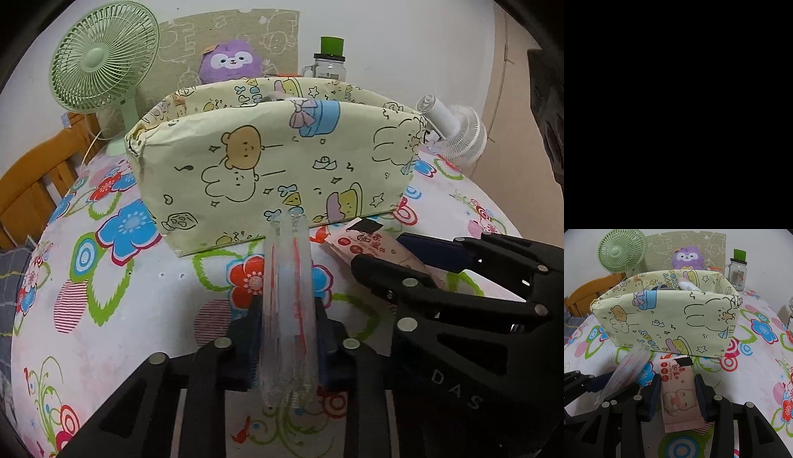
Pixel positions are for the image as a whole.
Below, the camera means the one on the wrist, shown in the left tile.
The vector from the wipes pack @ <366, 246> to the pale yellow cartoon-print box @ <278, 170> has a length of 7.3 centimetres.
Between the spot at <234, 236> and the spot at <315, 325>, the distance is 8.2 centimetres.
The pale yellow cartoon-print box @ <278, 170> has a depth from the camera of 11.4 centimetres.
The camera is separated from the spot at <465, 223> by 18.4 centimetres.
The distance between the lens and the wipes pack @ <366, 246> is 13.3 centimetres.
